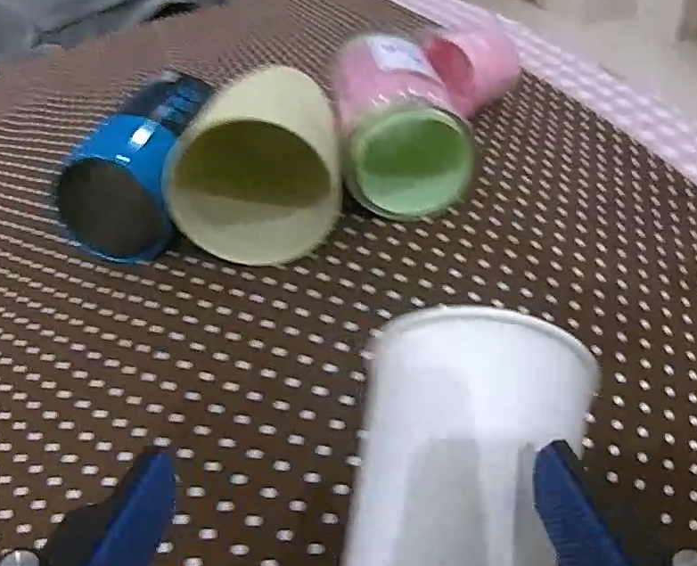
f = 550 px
Prompt: Find the depth of the smooth white paper cup located at (463, 496). In cm, please. Round it.
Response: 12

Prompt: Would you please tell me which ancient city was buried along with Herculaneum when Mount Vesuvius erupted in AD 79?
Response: The city of Pompeii was buried in that eruption.

Prompt: Need depth of pixel (356, 28) from the camera. In cm, please. Round it.
Response: 53

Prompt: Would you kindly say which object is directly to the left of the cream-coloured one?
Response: A blue and black cylindrical container is directly to its left.

Prompt: delta depth pixel (23, 14) vs pixel (344, 420) in cm? Round it.
Response: 53

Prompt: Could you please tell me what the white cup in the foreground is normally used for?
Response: It is normally used for holding a drink.

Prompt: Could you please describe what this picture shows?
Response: A gripper is reaching around a white cup on a brown dotted cloth, with blue, cream, green-and-pink and pink containers lying on their sides behind it.

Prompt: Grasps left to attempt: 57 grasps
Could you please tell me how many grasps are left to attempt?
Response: There are 57 grasps left to attempt.

